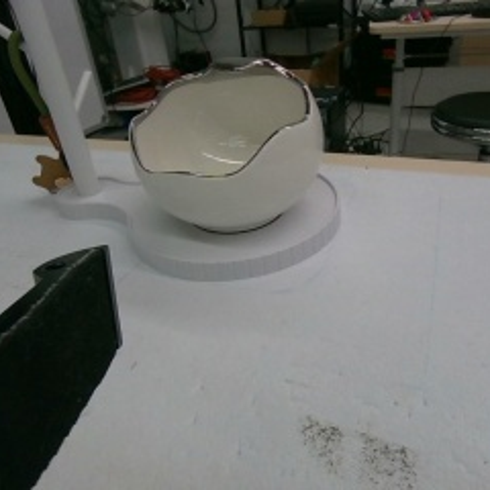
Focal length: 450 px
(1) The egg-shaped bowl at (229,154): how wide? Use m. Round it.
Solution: 0.12 metres or so.
